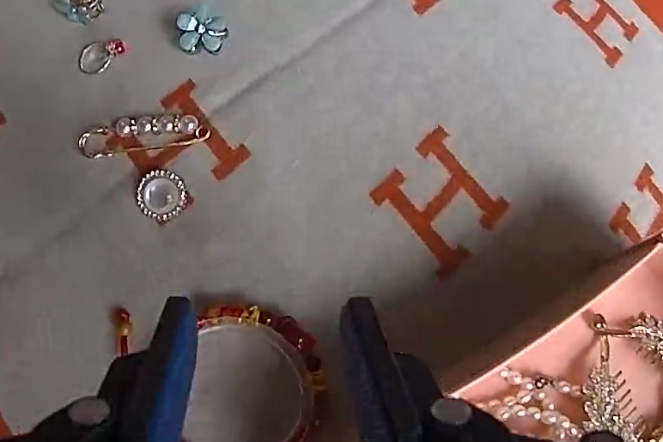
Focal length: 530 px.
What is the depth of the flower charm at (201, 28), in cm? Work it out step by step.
Real size: about 2.2 cm
Edge pixels: (176, 27), (227, 30)
Size in the image = sqrt((227 - 176)^2 + (30 - 27)^2) = 51 px
Distance = focal length * real size / size in the image = 530 * 2.2 / 51 = 22.9 cm
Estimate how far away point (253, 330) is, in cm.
18.3
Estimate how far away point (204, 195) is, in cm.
20.1
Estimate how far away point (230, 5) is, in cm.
23.4
